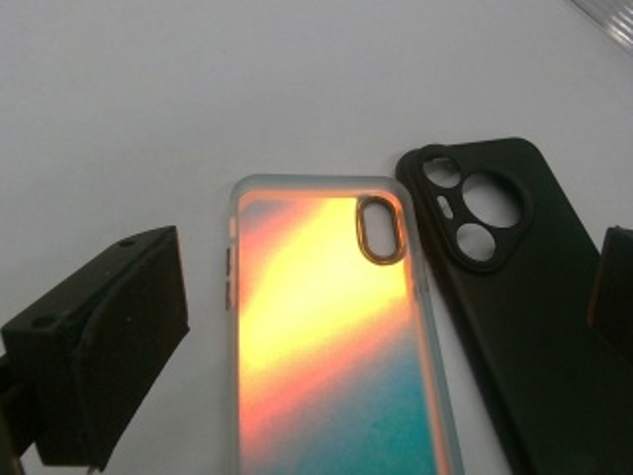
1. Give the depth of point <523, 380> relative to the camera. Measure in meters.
0.149 m
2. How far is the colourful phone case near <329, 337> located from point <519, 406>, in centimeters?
7.1 cm
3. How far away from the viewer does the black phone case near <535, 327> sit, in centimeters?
15.9 cm
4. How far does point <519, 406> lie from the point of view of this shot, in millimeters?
145 mm
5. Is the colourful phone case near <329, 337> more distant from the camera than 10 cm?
yep
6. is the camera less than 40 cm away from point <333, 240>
yep
